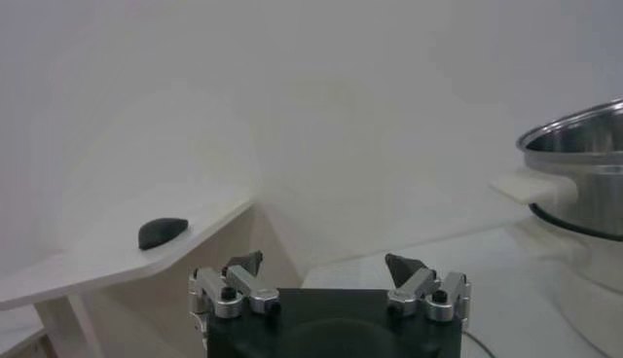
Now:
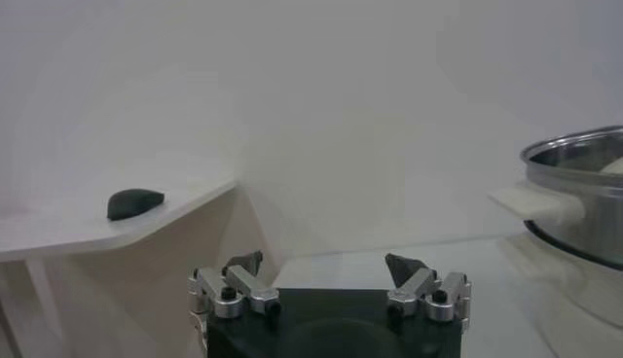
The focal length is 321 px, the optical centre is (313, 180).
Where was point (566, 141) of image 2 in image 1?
[559, 124]
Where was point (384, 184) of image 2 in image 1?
[393, 185]
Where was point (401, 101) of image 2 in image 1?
[400, 104]
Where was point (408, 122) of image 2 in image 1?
[409, 122]
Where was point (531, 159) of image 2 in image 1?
[527, 146]
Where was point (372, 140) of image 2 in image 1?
[377, 144]
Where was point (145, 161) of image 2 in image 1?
[165, 190]
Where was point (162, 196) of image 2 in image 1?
[185, 222]
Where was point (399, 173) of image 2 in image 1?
[407, 173]
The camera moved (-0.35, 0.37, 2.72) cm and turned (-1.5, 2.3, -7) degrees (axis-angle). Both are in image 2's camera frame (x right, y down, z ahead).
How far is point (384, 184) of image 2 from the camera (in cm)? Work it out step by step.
Match in image 1: (393, 185)
Lens distortion: small
Corrected for the turn = (393, 185) rotated by (1.5, -2.3, 7) degrees = (379, 185)
Parallax in x = 379 - 384 = -5 px, too small to triangulate
Estimated depth ~ 66.6 cm
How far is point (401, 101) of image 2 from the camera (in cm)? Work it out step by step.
Match in image 1: (400, 104)
Lens distortion: small
Corrected for the turn = (400, 104) rotated by (1.5, -2.3, 7) degrees = (396, 106)
Parallax in x = 396 - 401 = -5 px, too small to triangulate
Estimated depth ~ 62.2 cm
